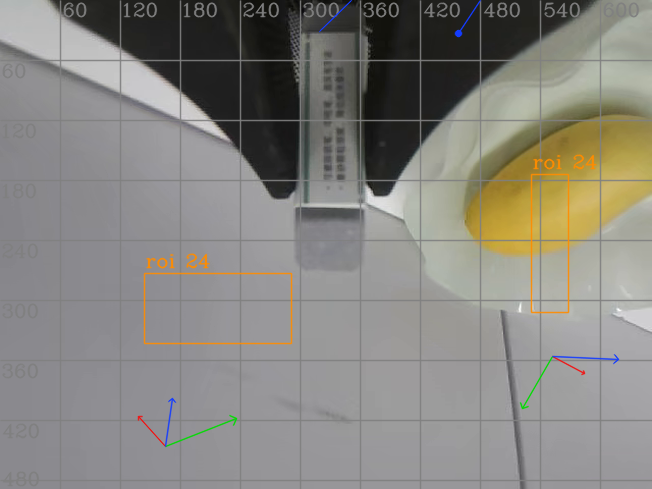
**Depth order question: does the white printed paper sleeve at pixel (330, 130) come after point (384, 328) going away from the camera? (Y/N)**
N

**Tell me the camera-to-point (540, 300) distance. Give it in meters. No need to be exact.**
0.36 metres

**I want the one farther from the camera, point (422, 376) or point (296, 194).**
point (422, 376)

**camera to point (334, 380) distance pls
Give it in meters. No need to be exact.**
0.28 metres

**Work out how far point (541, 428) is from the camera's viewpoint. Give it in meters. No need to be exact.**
0.33 metres

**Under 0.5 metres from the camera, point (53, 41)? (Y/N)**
Y

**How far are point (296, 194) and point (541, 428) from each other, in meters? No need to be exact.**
0.29 metres

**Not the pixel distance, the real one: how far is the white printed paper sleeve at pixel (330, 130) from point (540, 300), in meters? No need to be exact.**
0.30 metres

